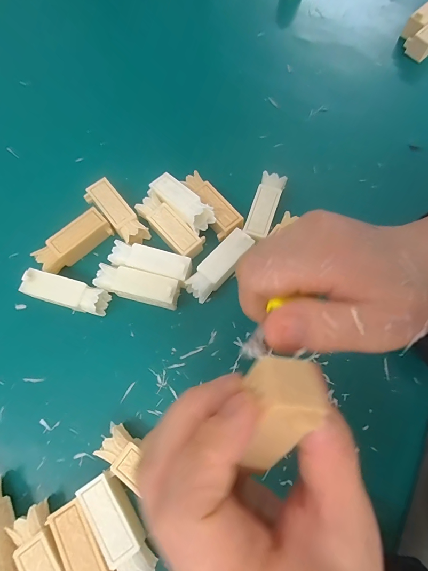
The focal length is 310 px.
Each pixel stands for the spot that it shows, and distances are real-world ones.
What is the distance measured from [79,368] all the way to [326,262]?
7.57 inches

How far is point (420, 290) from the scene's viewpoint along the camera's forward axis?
132mm

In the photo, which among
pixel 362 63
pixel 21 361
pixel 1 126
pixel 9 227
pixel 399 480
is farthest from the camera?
pixel 362 63

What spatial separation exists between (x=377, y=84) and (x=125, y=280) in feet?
1.087

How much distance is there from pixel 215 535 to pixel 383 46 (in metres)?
0.455

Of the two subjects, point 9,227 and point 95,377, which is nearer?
point 95,377

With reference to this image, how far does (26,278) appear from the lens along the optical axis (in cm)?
23.1

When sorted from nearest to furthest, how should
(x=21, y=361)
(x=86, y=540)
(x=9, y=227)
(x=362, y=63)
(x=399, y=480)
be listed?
(x=86, y=540)
(x=399, y=480)
(x=21, y=361)
(x=9, y=227)
(x=362, y=63)

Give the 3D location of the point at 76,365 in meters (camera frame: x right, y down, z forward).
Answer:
(-0.102, 0.059, 0.233)

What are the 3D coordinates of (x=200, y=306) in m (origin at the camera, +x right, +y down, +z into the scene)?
(-0.010, 0.016, 0.246)

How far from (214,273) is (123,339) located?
8.5 centimetres

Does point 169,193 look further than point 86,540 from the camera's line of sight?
Yes

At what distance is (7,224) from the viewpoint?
0.272m

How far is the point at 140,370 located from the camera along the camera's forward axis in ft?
0.761

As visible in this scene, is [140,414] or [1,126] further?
[1,126]

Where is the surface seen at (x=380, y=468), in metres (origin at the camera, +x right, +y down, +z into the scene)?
(0.110, 0.121, 0.208)

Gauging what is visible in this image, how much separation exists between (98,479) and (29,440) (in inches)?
2.50

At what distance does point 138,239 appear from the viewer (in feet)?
0.865

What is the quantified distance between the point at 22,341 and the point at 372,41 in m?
0.455

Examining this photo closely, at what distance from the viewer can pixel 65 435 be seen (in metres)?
0.218

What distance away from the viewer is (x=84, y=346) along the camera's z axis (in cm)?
23.8

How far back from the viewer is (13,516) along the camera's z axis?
194 millimetres

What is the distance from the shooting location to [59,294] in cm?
23.1
